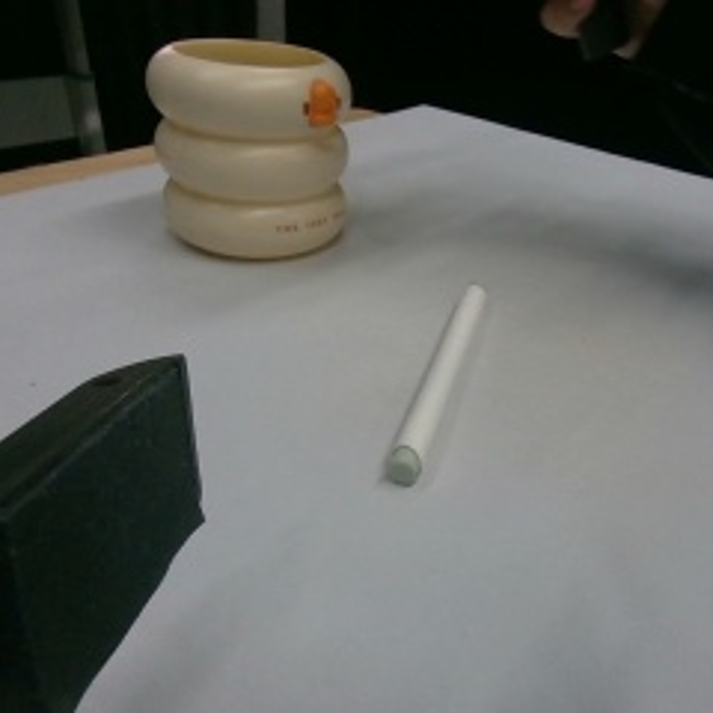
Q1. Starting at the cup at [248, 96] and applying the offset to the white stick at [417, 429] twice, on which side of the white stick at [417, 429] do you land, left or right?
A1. Right

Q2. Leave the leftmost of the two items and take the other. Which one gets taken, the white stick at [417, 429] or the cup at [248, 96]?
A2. The white stick

